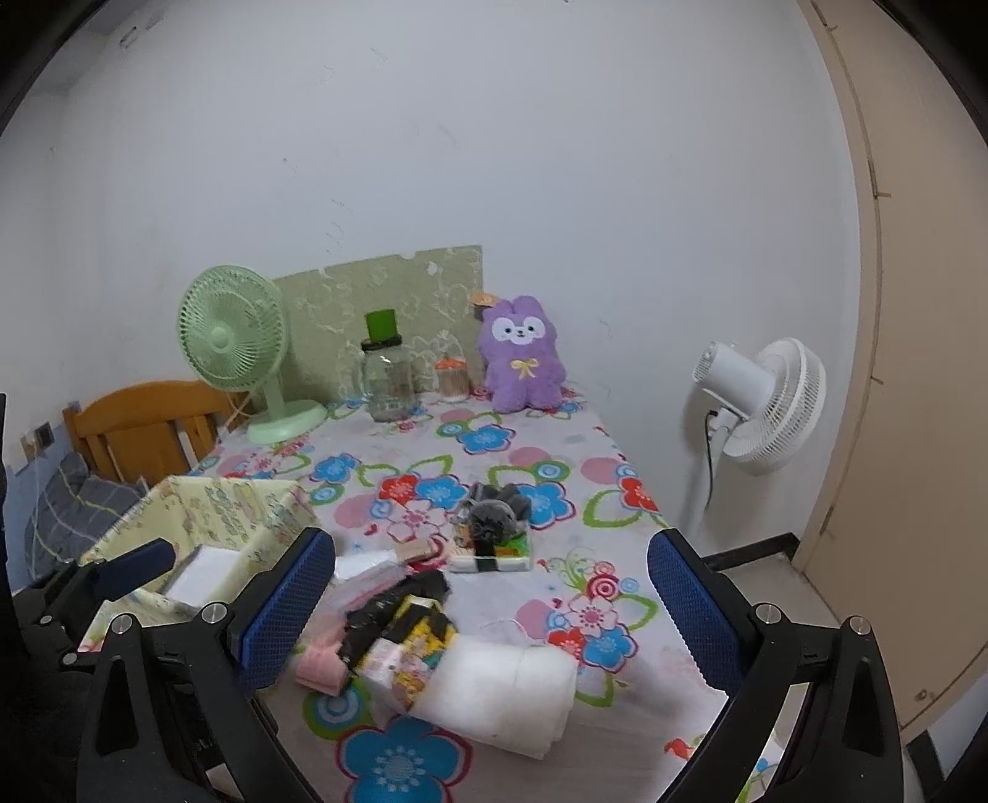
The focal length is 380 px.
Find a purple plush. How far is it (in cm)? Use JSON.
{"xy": [522, 356], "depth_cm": 61.8}
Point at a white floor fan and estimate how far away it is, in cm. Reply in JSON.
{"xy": [760, 402], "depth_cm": 58.2}
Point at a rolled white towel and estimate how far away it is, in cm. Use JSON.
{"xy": [507, 692], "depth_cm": 18.4}
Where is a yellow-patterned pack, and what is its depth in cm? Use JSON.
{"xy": [408, 655], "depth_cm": 19.3}
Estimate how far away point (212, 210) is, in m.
0.57
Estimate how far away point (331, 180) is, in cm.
58.5
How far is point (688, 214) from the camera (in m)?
0.63
